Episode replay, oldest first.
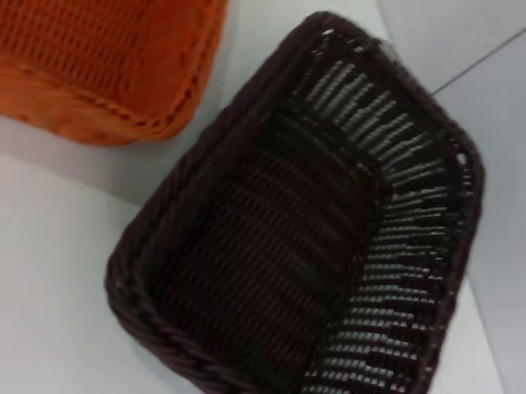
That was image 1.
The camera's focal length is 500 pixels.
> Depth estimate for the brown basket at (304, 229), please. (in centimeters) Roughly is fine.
Depth: 41 cm.
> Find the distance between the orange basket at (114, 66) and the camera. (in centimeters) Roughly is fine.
That's 37 cm.
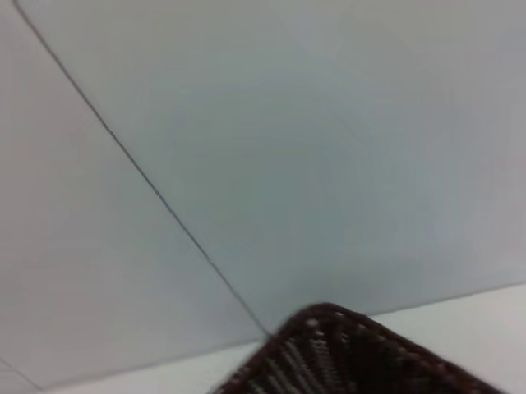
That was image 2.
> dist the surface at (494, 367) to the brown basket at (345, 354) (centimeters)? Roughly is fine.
About 13 cm.
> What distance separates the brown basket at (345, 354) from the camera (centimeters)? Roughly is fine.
About 45 cm from the camera.
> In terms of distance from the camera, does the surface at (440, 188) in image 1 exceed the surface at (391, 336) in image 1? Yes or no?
yes
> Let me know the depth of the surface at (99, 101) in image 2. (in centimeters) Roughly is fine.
Maybe 42 cm.
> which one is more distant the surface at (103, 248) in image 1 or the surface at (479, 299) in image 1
The surface at (479, 299) in image 1 is deeper.
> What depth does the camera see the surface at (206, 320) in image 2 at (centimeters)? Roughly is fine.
59 cm from the camera.
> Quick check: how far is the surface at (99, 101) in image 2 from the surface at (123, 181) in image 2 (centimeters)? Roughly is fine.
I'd say 8 cm.
